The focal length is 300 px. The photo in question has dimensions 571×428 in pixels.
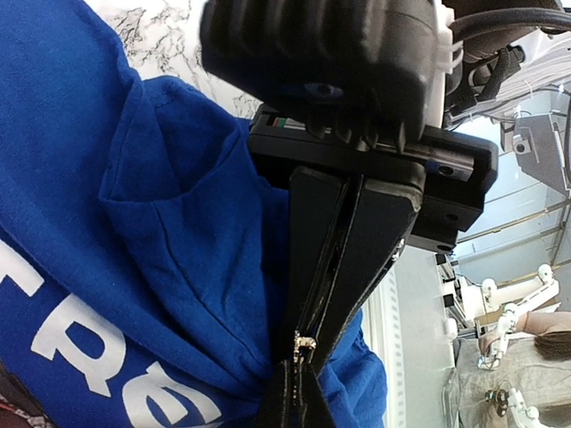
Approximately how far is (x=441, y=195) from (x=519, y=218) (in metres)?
4.63

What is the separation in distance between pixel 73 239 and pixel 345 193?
9.4cm

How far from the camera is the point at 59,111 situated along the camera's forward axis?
0.277 ft

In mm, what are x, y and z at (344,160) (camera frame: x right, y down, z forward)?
(19, -21, 104)

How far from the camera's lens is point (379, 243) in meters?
0.10

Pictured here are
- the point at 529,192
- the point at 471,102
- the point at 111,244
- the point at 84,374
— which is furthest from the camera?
the point at 529,192

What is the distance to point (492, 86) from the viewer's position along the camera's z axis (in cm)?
15.4

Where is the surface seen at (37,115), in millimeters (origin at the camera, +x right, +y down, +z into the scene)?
(-91, -37, 77)

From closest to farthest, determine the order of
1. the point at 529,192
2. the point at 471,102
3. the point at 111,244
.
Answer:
the point at 111,244 → the point at 471,102 → the point at 529,192

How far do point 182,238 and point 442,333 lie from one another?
23.04 inches

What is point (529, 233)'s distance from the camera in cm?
345.7

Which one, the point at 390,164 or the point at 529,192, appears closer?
the point at 390,164

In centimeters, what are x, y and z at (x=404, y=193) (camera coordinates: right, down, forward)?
(3.8, -0.9, 9.5)

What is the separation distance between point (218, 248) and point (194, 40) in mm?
149

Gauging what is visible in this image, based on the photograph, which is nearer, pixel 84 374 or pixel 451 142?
pixel 84 374

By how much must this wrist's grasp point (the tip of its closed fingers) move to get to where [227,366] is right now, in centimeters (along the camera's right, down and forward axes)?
(-2.4, 0.0, 0.6)

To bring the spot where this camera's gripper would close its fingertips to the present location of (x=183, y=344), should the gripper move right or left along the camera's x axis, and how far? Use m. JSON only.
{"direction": "left", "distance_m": 0.038}

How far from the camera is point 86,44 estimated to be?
97 mm

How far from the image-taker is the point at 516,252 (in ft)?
11.79

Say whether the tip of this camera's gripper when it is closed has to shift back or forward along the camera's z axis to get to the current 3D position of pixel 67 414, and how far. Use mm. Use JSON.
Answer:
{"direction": "back", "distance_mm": 34}

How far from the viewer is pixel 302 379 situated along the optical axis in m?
0.08

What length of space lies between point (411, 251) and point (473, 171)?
395mm

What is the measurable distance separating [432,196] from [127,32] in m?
0.17

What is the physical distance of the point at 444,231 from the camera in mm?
128

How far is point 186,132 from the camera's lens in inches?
4.62

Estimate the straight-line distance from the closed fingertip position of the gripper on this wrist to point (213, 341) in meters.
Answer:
0.03

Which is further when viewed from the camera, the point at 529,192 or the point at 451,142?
the point at 529,192
